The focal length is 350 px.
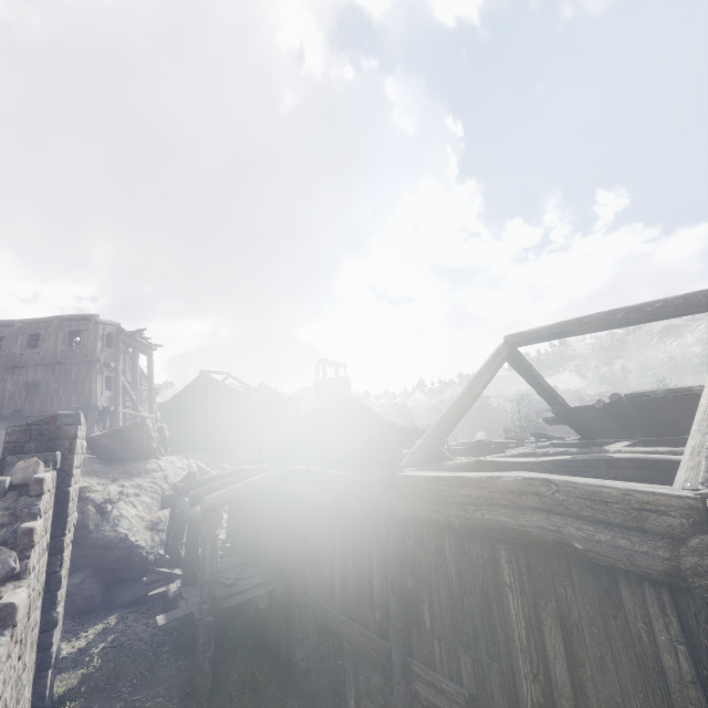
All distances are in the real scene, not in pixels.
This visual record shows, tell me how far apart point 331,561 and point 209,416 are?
3187 cm

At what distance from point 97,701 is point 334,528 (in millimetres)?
6766

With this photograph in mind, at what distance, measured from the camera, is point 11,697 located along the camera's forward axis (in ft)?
17.6

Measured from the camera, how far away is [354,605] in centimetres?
728

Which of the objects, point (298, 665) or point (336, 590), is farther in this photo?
point (298, 665)

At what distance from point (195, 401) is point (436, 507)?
1365 inches

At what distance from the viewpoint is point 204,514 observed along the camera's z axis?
902cm

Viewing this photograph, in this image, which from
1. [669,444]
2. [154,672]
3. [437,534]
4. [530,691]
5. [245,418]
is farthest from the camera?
[245,418]

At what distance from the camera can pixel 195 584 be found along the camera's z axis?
10477 mm

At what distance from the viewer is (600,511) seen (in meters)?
3.88

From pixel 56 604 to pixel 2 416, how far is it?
60.0 ft

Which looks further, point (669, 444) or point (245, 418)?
point (245, 418)

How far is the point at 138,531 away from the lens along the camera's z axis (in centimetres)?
1421

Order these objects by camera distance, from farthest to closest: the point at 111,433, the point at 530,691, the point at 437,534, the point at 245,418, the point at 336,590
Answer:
1. the point at 245,418
2. the point at 111,433
3. the point at 336,590
4. the point at 437,534
5. the point at 530,691

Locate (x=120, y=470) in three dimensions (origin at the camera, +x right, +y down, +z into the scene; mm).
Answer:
(-10477, 5226, 15852)

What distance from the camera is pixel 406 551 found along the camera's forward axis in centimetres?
626

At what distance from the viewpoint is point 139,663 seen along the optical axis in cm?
920

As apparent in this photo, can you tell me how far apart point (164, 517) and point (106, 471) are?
3.19 metres

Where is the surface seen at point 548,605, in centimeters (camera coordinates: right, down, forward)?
(231, 300, 421)

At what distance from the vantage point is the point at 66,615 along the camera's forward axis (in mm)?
12156

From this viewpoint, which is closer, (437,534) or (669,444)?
(437,534)

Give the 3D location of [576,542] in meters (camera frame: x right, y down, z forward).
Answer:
(2.51, 2.12, 3.98)

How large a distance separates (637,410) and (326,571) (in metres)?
9.34
